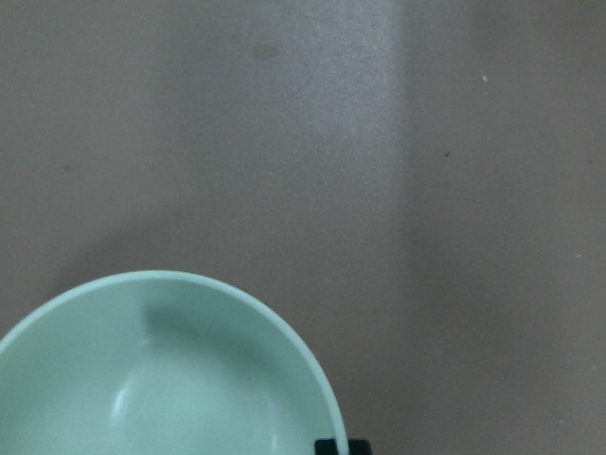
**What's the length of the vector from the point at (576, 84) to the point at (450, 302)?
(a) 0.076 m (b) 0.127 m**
b

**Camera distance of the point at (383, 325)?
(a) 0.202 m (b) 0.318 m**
a

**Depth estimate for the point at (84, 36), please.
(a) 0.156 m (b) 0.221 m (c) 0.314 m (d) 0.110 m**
b

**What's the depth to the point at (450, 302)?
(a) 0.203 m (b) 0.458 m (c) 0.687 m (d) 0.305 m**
a

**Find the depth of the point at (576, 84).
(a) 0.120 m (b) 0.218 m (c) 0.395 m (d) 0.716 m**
b

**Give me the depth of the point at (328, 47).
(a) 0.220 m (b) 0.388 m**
a

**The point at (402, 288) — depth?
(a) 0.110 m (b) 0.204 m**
b

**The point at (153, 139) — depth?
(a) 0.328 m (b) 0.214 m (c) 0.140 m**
b

